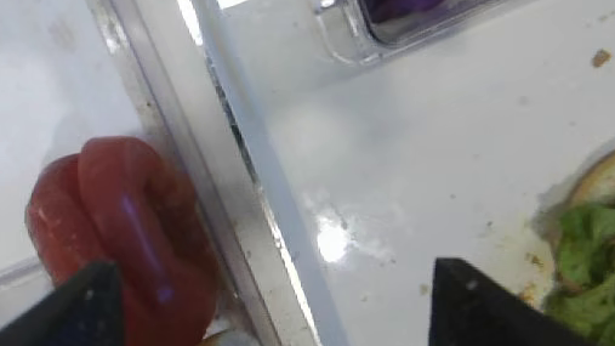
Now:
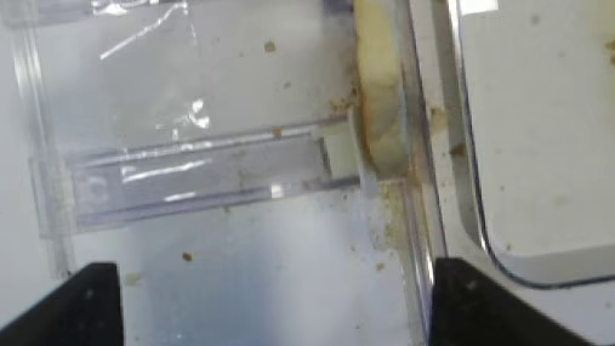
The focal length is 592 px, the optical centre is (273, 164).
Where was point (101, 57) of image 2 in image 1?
out of view
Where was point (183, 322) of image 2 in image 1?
out of view
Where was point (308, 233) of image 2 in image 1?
out of view
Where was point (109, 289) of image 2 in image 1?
on the gripper
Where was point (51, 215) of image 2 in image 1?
out of view
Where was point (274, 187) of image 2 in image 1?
out of view
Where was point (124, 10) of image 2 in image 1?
out of view
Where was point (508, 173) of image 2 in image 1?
out of view
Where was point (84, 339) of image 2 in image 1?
on the gripper
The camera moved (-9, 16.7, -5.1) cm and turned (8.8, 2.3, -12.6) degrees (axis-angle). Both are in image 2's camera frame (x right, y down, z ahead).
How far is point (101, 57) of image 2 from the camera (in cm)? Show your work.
In image 1: out of view, so can't triangulate
Depth by eye ≈ 28.4 cm
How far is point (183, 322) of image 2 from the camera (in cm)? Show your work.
In image 1: out of view, so can't triangulate
Depth by eye ≈ 28.9 cm
